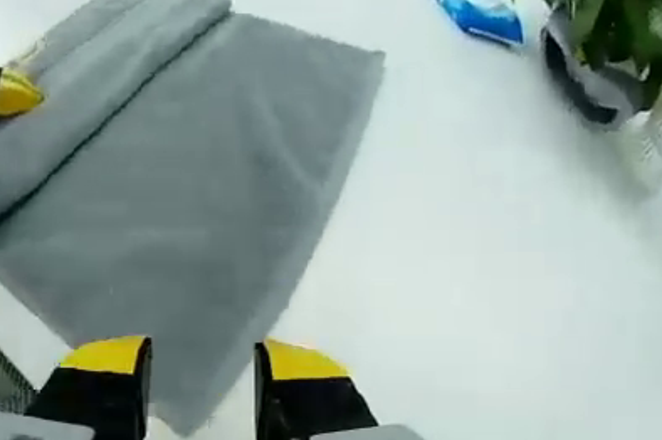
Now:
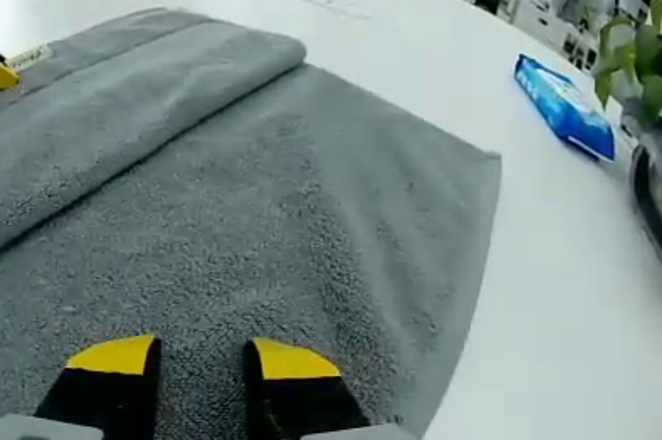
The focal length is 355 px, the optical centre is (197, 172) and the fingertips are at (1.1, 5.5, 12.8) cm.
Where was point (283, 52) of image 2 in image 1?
[212, 7]
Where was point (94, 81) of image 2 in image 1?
[84, 55]
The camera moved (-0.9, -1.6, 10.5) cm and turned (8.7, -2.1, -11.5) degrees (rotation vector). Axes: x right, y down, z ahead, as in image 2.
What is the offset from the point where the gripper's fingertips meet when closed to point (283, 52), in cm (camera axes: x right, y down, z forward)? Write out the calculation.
In image 1: (212, 7)
Lens distortion: small
Corrected for the turn = (212, 7) rotated by (-8.7, 2.1, 11.5) degrees = (250, 75)
Parallax in x = 250 − 283 = -33 px
Pixels from centre = 250 − 197 = 53 px
Depth = (focal length × move right − pixels from centre × move ahead) / parallax = (355 × (-0.9) − 53 × 10.5) / (-33) = (-319.5 − 556.5) / (-33) = -876 / (-33) = 26.5 cm
Right of the camera ≈ 6.8 cm
Down from the camera ≈ -9.5 cm
Offset = (right, down, depth) − fingertips = (6.8, -9.5, 26.5) − (1.1, 5.5, 12.8) = (5.7, -15.0, 13.7) cm
Is that point where the fingertips would close? no
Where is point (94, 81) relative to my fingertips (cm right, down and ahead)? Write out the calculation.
In image 1: (84, 55)
Lens distortion: too large to triangulate
Depth ≈ 23.9 cm
Right of the camera ≈ -7.3 cm
Down from the camera ≈ -6.5 cm
Offset = (right, down, depth) − fingertips = (-7.3, -6.5, 23.9) − (1.1, 5.5, 12.8) = (-8.4, -12.0, 11.1) cm
Is that point where the fingertips would close? no
